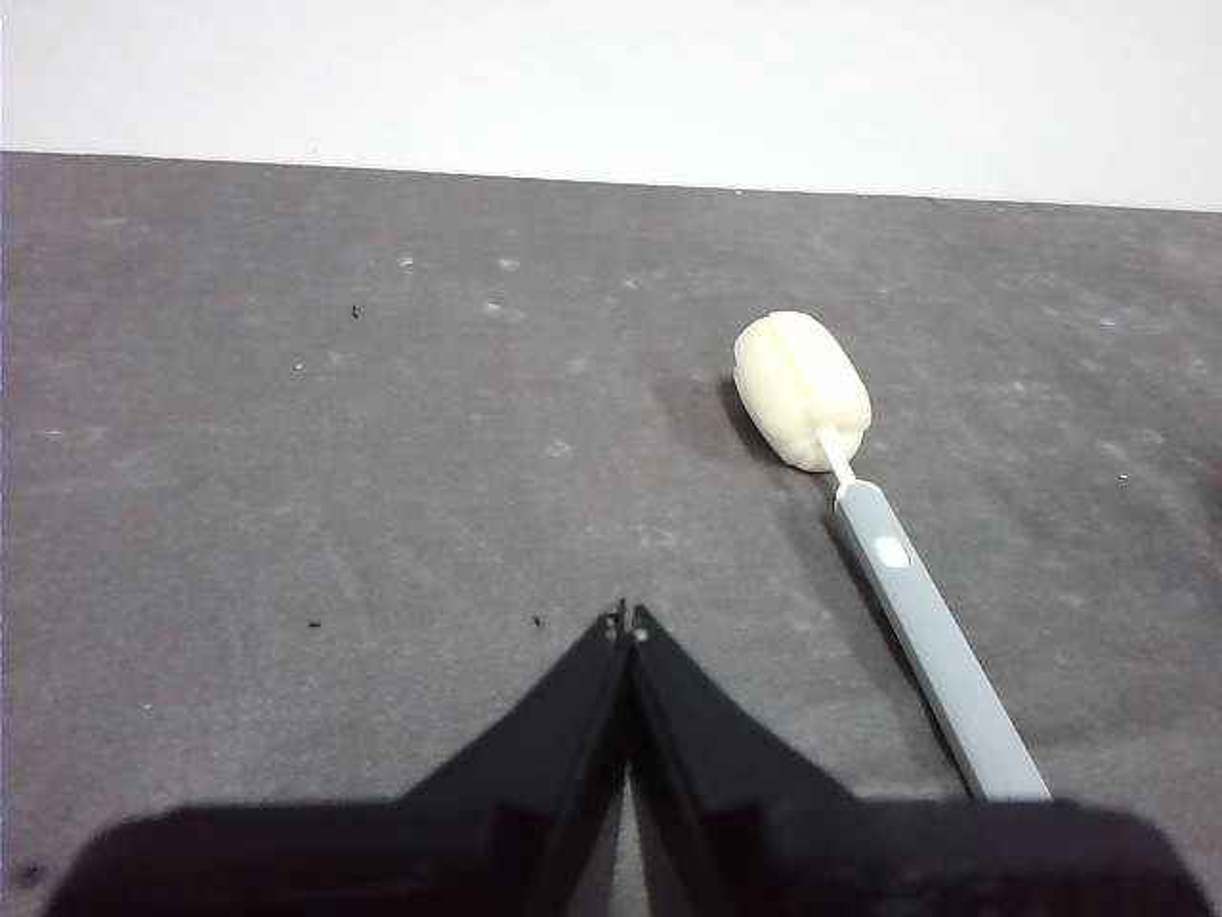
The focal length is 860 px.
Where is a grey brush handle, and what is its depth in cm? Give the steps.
Pixel: (986, 744)
Edges: (909, 659), (961, 633)
Apparent size = √((961 − 909)² + (659 − 633)²) = 58 px
Real size ≈ 1.9 cm
Depth = focal length × real size / apparent size = 860 × 1.9 / 58 = 28.2 cm
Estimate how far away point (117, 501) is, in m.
0.33
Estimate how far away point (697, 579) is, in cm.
32.5
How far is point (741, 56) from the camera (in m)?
0.71
